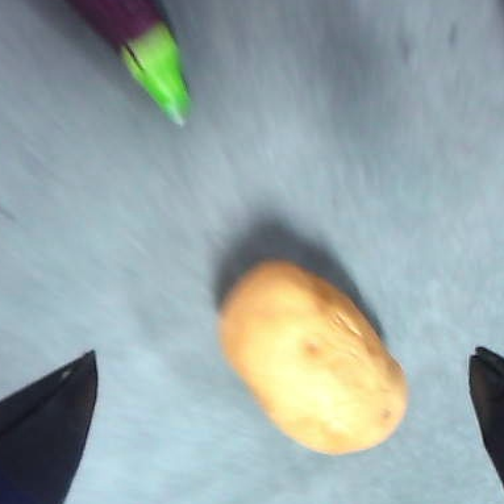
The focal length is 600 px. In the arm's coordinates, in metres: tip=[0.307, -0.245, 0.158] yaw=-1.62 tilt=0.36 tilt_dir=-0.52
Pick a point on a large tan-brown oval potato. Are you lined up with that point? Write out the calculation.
Large tan-brown oval potato: at (312, 357)
Spot straight below the gripper: (239, 305)
Gap right in the image ≈ 0.027 m
Gap up in the image ≈ -0.020 m
Image right, in the arm's axes = (cos(yaw), sin(yaw)) = (cos(-1.62), sin(-1.62)) = (-0.049, -0.999)
Image up, in the arm's axes = (-sin(yaw), cos(yaw)) = (0.999, -0.049)
Move = gap right × image right + gap up × image up = 0.027 × (-0.049, -0.999) + (-0.020) × (0.999, -0.049) = (-0.021, -0.026) m
Target = tip + move = (0.307, -0.245) + (-0.021, -0.026) = (0.286, -0.271) m
Distance to move = √((-0.021)² + (-0.026)²) = 0.033 m
Lined up (within 0.02 m)? 0.033 ≥ 0.02, so no
